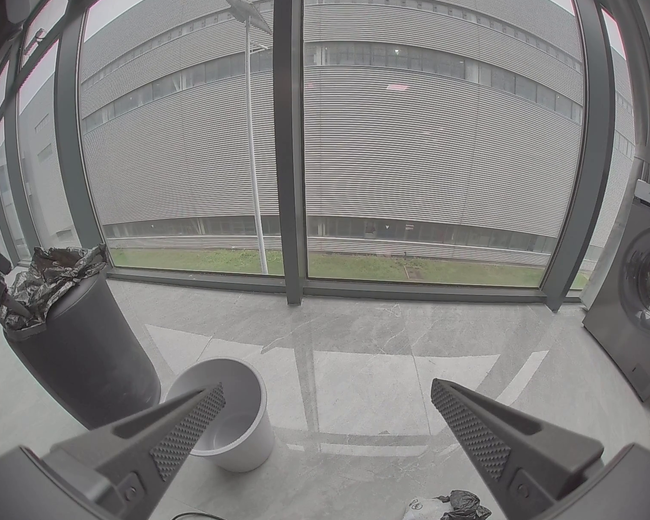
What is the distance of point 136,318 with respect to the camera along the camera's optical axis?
882 mm

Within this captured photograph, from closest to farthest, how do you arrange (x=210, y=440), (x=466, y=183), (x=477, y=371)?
(x=210, y=440) → (x=477, y=371) → (x=466, y=183)

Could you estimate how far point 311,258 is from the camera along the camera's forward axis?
1.08 m

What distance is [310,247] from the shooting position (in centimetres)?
104.6

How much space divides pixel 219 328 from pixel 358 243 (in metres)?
0.73

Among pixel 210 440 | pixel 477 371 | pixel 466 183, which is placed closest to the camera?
pixel 210 440

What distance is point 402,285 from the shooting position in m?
1.08

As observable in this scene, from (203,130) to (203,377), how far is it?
957mm

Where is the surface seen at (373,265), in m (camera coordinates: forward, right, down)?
(1.067, 0.238, 0.023)

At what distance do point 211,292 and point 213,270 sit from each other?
0.468ft

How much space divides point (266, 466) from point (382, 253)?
0.93 m

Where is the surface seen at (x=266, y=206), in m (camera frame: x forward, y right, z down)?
(0.977, -0.264, -0.246)

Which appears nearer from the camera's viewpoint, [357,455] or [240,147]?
[357,455]

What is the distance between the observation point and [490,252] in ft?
3.16

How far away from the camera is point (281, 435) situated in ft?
1.63

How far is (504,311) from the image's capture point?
911mm

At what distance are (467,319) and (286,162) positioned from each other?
1.01 m

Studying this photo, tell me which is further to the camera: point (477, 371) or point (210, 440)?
point (477, 371)

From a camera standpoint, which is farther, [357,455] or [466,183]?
[466,183]

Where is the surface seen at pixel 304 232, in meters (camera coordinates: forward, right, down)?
(0.986, -0.089, -0.125)

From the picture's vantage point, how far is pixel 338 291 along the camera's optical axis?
1068mm

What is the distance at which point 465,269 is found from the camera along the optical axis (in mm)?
1030

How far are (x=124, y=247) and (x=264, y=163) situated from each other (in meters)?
1.16
